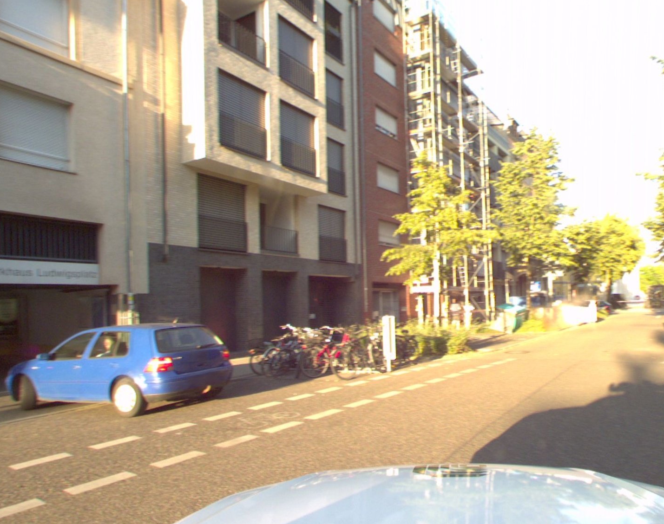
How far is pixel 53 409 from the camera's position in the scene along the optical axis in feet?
30.8

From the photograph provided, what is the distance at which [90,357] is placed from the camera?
8557mm

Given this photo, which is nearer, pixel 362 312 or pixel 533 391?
pixel 533 391

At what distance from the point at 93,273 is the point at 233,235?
4.19 m

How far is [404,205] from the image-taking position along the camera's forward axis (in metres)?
23.6

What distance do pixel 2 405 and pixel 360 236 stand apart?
13566 mm

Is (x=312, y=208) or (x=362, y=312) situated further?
(x=362, y=312)

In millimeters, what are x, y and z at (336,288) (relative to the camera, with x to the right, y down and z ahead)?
(392, 1228, 20865)

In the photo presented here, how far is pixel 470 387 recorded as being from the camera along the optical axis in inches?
293

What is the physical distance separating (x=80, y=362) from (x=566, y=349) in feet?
38.3

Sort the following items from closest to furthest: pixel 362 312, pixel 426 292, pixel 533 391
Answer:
pixel 533 391 → pixel 362 312 → pixel 426 292

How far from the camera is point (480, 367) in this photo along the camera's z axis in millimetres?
9904

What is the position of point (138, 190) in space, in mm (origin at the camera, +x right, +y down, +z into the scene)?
(-4809, -1791, 13643)

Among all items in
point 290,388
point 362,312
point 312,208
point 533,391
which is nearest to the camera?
point 533,391

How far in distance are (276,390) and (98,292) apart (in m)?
7.24

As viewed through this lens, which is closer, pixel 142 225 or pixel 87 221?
pixel 87 221

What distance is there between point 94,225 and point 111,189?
0.99 meters

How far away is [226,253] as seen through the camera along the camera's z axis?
15356mm

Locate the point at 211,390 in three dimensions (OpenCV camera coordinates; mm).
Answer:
(-1917, 2169, 8260)

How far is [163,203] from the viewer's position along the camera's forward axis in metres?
13.9

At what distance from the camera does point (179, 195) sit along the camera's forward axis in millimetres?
14469

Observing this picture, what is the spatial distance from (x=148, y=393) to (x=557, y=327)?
19458 millimetres

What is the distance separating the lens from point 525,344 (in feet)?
49.2
